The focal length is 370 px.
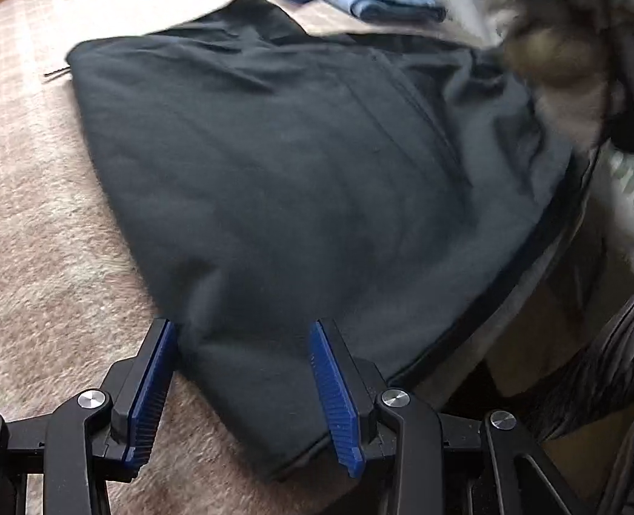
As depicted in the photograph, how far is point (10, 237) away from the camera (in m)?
0.123

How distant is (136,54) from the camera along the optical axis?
198 millimetres

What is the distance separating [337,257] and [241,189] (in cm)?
5.5

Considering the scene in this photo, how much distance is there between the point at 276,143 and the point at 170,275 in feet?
0.328

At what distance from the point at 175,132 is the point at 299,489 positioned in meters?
0.175

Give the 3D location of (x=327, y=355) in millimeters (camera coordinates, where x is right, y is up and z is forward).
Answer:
(4, -27, 102)

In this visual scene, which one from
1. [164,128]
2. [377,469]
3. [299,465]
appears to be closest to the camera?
[377,469]

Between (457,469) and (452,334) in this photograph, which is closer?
(457,469)

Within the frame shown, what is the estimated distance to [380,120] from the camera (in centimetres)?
24.3

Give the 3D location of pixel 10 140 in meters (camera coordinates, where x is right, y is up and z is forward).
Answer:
(-0.170, 0.066, 0.151)

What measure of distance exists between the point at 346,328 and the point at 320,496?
0.068 m

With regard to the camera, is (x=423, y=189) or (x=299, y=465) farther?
(x=423, y=189)

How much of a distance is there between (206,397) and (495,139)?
0.274 meters

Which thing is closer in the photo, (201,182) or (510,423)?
(510,423)

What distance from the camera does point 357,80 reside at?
10.48 inches

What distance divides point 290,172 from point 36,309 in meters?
0.136

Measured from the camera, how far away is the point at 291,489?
11.4cm

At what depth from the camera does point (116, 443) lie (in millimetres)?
63

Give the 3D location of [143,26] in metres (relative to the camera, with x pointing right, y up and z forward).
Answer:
(-0.148, 0.210, 0.264)

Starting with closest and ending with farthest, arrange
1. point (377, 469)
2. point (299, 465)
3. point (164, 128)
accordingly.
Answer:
point (377, 469), point (299, 465), point (164, 128)

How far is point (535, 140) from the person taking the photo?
0.290 meters

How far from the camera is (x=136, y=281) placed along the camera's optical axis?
137 mm

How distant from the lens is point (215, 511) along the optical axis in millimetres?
101
